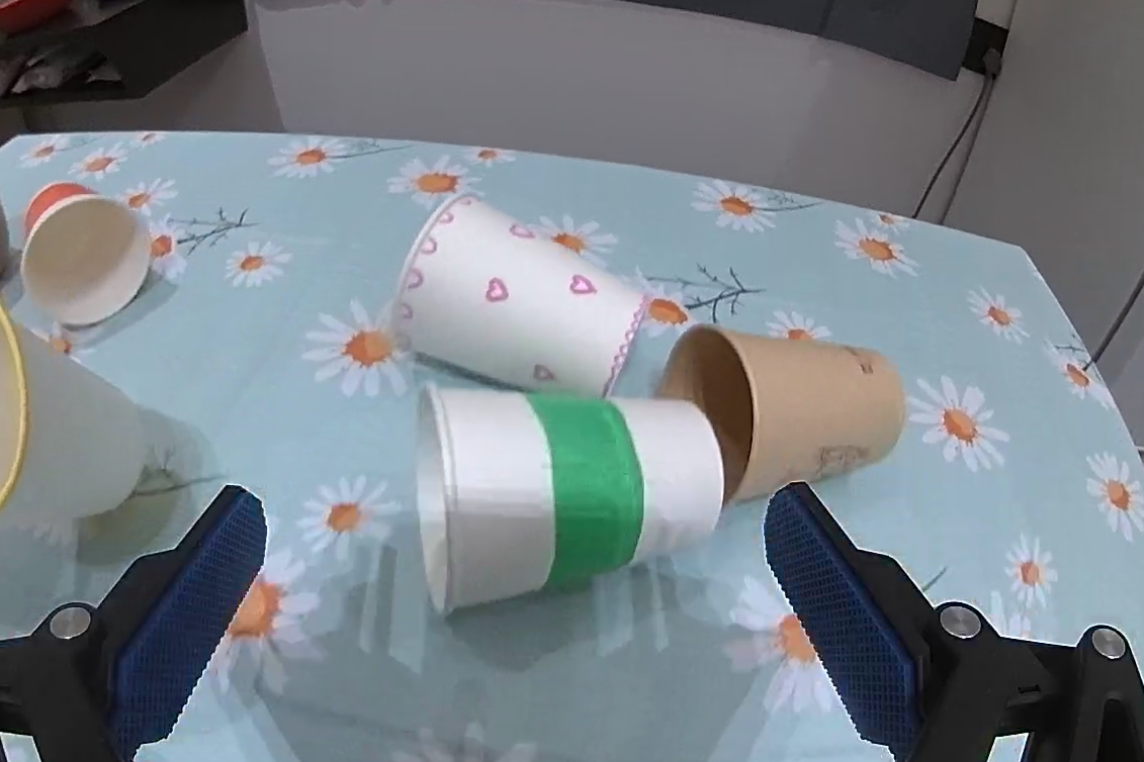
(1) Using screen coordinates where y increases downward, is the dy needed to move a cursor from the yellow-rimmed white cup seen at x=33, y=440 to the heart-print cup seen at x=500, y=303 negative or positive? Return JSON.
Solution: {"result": "negative"}
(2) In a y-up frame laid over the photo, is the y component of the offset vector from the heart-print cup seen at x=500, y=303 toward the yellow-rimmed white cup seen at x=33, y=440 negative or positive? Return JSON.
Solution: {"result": "negative"}
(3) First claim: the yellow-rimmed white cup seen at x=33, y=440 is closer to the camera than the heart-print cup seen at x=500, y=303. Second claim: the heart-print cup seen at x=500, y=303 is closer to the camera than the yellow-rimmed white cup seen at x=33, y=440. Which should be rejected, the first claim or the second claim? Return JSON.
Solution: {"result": "the second claim"}
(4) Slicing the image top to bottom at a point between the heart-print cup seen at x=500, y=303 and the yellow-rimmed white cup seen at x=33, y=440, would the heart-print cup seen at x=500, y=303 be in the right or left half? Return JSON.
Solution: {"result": "right"}
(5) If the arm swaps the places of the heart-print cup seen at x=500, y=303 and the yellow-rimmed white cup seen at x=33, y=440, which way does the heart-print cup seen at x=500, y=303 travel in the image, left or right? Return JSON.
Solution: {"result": "left"}
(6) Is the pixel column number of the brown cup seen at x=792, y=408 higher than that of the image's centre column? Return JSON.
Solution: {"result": "yes"}
